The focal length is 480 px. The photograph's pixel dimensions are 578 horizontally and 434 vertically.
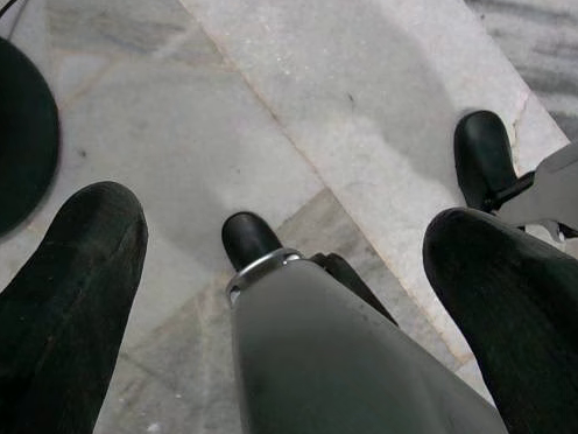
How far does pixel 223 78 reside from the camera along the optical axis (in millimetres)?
600

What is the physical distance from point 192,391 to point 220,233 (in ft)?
0.700

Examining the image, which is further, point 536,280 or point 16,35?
point 16,35

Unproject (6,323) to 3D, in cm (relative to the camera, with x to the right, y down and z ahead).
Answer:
(-3.5, 1.3, 5.7)

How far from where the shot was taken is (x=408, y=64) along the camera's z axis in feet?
2.012

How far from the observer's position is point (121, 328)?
8.8 cm

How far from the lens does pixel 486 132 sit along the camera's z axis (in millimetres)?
604

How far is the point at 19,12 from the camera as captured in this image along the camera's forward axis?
0.576m

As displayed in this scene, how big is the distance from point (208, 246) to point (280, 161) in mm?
145

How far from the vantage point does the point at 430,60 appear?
2.017ft

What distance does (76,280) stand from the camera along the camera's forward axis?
0.216 ft

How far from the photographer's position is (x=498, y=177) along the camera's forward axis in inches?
23.23

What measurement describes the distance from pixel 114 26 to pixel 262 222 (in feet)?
1.033

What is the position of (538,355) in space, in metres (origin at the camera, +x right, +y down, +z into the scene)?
(0.037, 0.020, 0.072)

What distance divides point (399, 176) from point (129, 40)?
39.0 cm

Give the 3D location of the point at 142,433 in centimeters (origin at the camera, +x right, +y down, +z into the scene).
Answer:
(-19.6, 29.0, 63.1)

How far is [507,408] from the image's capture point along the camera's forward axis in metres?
0.081

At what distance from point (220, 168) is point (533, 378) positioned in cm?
55.6

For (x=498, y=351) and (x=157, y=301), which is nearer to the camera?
(x=498, y=351)

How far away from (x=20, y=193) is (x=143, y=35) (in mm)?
254
